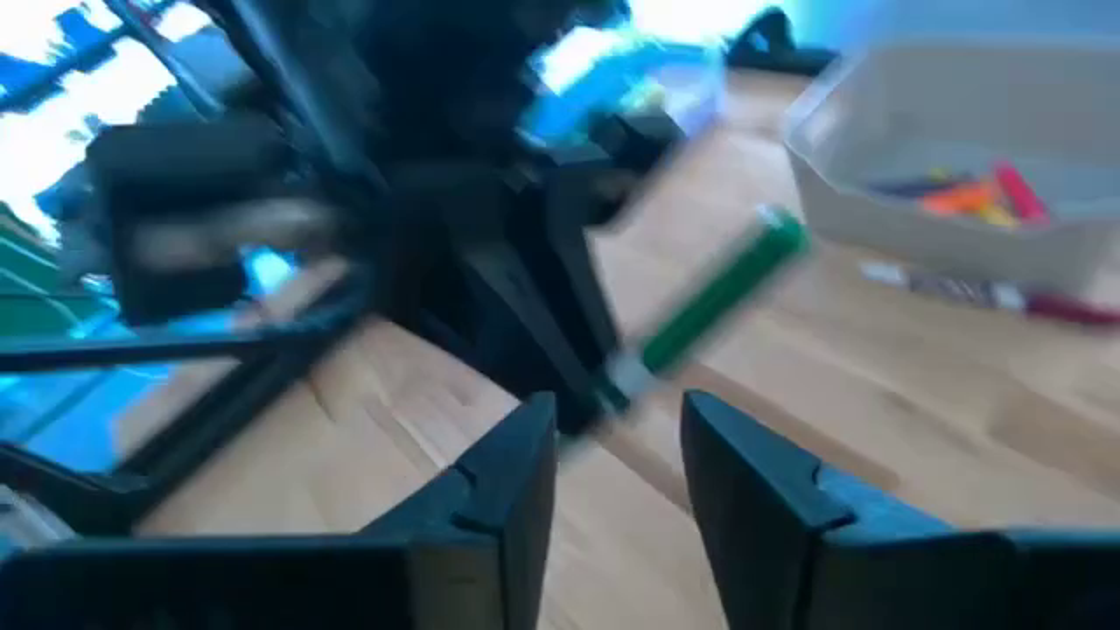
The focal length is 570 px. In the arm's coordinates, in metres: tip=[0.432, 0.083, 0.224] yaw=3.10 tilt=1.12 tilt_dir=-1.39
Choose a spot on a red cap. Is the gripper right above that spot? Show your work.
Red cap: pixel (1068, 308)
Spot straight below the gripper: below the image
Offset right in the image ≈ 0.187 m
Offset up in the image ≈ 0.157 m
Image right, in the arm's axes = (cos(yaw), sin(yaw)) = (cos(3.10), sin(3.10)) = (-0.999, 0.042)
Image up, in the arm's axes = (-sin(yaw), cos(yaw)) = (-0.042, -0.999)
Move = offset right × image right + offset up × image up = 0.187 × (-0.999, 0.042) + 0.157 × (-0.042, -0.999) = (-0.193, -0.149) m
New position = tip + move = (0.432, 0.083) + (-0.193, -0.149) = (0.239, -0.066) m
Length of the move = √((-0.193)² + (-0.149)²) = 0.244 m
Lined up (within 0.02 m)? 0.244 ≥ 0.02, so no
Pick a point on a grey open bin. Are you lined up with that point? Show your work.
Grey open bin: pixel (980, 132)
Spot straight below the gripper: below the image
Offset right in the image ≈ 0.205 m
Offset up in the image ≈ 0.311 m
Image right, in the arm's axes = (cos(yaw), sin(yaw)) = (cos(3.10), sin(3.10)) = (-0.999, 0.042)
Image up, in the arm's axes = (-sin(yaw), cos(yaw)) = (-0.042, -0.999)
Move = offset right × image right + offset up × image up = 0.205 × (-0.999, 0.042) + 0.311 × (-0.042, -0.999) = (-0.218, -0.302) m
New position = tip + move = (0.432, 0.083) + (-0.218, -0.302) = (0.214, -0.219) m
Length of the move = √((-0.218)² + (-0.302)²) = 0.372 m
Lined up (within 0.02 m)? 0.372 ≥ 0.02, so no
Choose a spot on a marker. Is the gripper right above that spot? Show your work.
Marker: pixel (709, 300)
Spot straight below the gripper: below the image
Offset right in the image ≈ 0.020 m
Offset up in the image ≈ 0.021 m
Image right, in the arm's axes = (cos(yaw), sin(yaw)) = (cos(3.10), sin(3.10)) = (-0.999, 0.042)
Image up, in the arm's axes = (-sin(yaw), cos(yaw)) = (-0.042, -0.999)
Move = offset right × image right + offset up × image up = 0.020 × (-0.999, 0.042) + 0.021 × (-0.042, -0.999) = (-0.021, -0.020) m
New position = tip + move = (0.432, 0.083) + (-0.021, -0.020) = (0.411, 0.063) m
Length of the move = √((-0.021)² + (-0.020)²) = 0.029 m
Lined up (within 0.02 m)? 0.029 ≥ 0.02, so no
